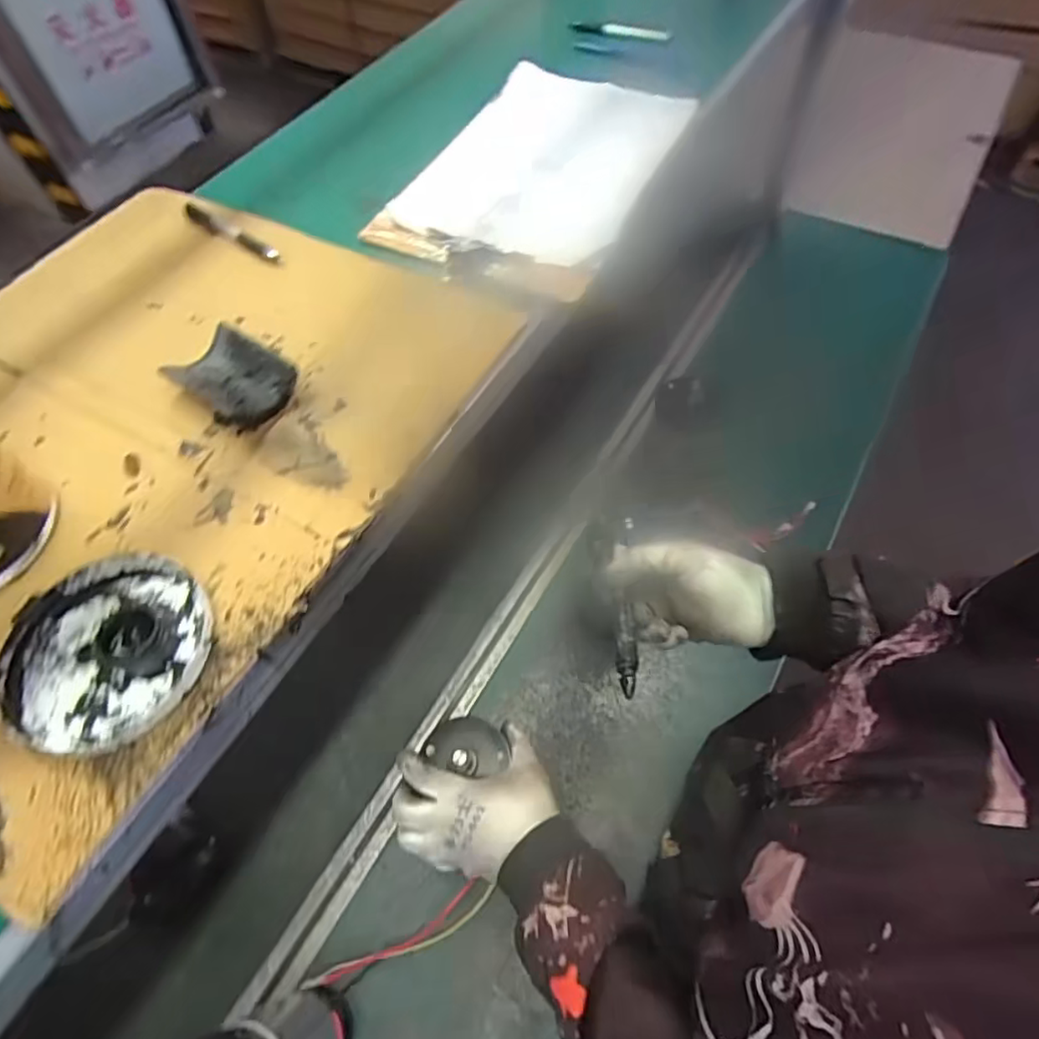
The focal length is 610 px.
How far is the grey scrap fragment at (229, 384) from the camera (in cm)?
48.1
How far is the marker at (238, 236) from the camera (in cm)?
57.8
